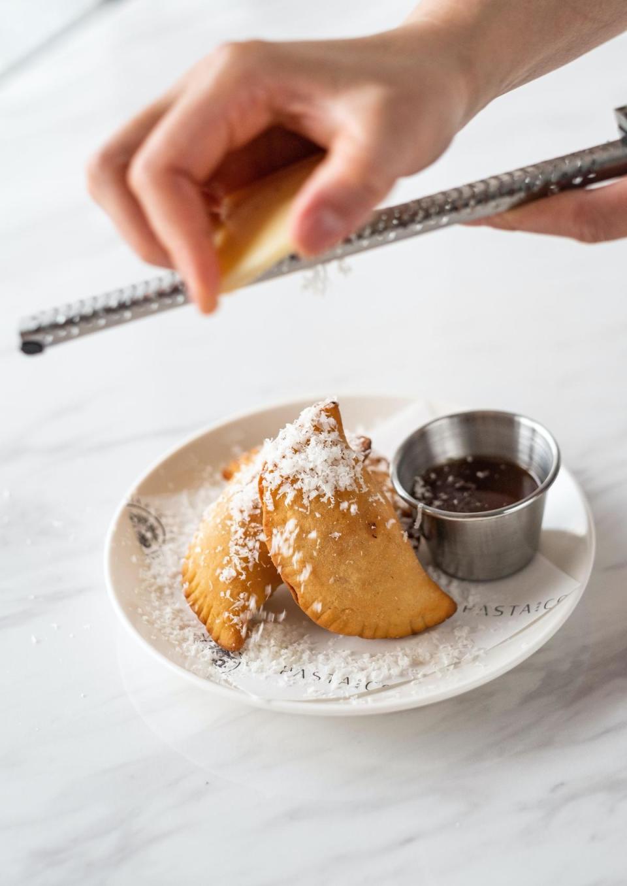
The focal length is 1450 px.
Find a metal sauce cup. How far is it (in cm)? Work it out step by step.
Pixel: (489, 527)
Edge pixels: (475, 410), (484, 580)
Size in pixels = sqrt((484 - 475)^2 + (580 - 410)^2) = 170 px
Actual size: about 7.0 cm
Distance = focal length * actual size / size in pixels = 1450 * 7.0 / 170 = 59.7 cm
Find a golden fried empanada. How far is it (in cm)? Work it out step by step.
Pixel: (341, 535)
Edge pixels: (283, 430), (400, 636)
Size in pixels = sqrt((400 - 283)^2 + (636 - 430)^2) = 237 px
Actual size: about 9.3 cm
Distance = focal length * actual size / size in pixels = 1450 * 9.3 / 237 = 56.9 cm
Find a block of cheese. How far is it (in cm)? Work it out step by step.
Pixel: (258, 225)
Edge pixels: (221, 291), (317, 154)
Size in pixels = sqrt((317 - 221)^2 + (291 - 154)^2) = 167 px
Actual size: about 5.7 cm
Distance = focal length * actual size / size in pixels = 1450 * 5.7 / 167 = 49.5 cm
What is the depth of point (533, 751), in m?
0.532
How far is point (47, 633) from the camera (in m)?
0.613
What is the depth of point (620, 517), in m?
0.630
